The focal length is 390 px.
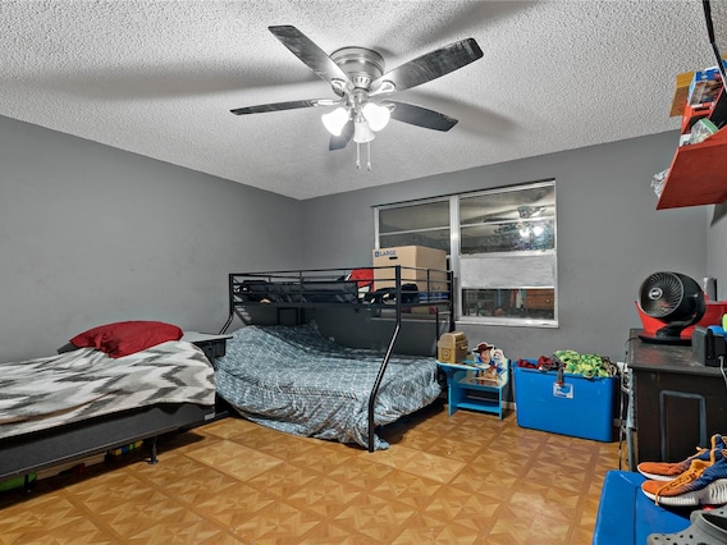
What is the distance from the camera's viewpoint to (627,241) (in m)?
2.86

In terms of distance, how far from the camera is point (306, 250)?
15.3 ft

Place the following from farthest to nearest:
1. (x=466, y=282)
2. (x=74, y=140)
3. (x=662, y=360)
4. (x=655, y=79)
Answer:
(x=466, y=282) → (x=74, y=140) → (x=655, y=79) → (x=662, y=360)

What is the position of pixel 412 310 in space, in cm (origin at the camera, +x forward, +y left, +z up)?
(378, -48, -37)

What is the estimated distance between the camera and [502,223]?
349 centimetres

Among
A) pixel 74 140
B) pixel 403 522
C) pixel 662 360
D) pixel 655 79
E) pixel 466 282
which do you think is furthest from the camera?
pixel 466 282

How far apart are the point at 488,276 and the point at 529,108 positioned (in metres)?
1.56

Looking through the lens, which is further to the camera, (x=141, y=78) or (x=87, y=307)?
(x=87, y=307)

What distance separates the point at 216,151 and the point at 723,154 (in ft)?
10.1

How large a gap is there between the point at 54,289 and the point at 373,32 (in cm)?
269

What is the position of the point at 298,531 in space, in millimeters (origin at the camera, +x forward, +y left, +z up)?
(1652, 271, -1094)

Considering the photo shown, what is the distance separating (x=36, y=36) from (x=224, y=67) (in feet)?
2.52

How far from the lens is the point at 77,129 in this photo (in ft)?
9.04

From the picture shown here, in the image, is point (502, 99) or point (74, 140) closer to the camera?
point (502, 99)

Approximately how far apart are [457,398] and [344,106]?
246 cm

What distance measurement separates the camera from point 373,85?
191cm

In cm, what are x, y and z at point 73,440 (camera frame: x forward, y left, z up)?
(200, 146, -85)

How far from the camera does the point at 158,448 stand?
8.53ft

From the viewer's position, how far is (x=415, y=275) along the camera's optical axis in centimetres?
330

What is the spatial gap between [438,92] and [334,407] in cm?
204

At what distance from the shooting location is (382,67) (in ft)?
6.13

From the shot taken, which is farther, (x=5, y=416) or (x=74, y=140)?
(x=74, y=140)

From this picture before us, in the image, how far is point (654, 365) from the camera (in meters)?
1.14
